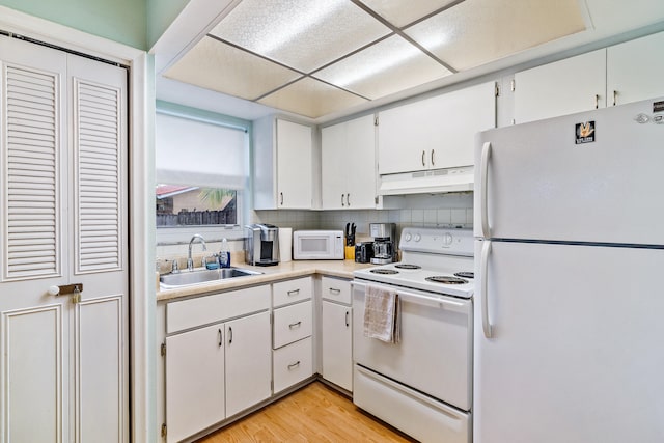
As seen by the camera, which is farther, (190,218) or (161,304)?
(190,218)

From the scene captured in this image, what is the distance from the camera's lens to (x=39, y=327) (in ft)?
4.26

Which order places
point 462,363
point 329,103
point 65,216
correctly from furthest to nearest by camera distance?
1. point 329,103
2. point 462,363
3. point 65,216

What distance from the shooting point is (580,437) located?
3.73 feet

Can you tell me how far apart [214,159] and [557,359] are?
2.58m

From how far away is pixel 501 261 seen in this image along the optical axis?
1.33 metres

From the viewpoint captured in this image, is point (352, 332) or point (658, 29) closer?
point (658, 29)

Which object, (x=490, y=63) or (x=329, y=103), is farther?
(x=329, y=103)

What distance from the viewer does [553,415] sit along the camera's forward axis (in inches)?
47.0

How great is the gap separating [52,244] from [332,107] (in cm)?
200

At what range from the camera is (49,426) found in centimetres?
132

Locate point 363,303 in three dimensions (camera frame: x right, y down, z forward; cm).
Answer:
(20, 53, 206)

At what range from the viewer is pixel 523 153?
50.2 inches

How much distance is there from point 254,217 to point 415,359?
5.96ft

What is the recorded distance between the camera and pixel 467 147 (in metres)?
1.99

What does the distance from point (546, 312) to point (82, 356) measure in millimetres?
1936

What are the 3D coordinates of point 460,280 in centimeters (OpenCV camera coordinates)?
(74, 34, 184)

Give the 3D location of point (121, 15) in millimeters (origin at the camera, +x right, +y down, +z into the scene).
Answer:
(-974, -957, 1475)

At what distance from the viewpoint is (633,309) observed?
104 cm

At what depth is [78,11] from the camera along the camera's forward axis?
135 centimetres

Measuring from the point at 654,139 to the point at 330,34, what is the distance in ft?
4.34

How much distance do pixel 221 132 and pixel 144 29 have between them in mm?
1202

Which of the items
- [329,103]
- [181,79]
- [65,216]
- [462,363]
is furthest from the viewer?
[329,103]
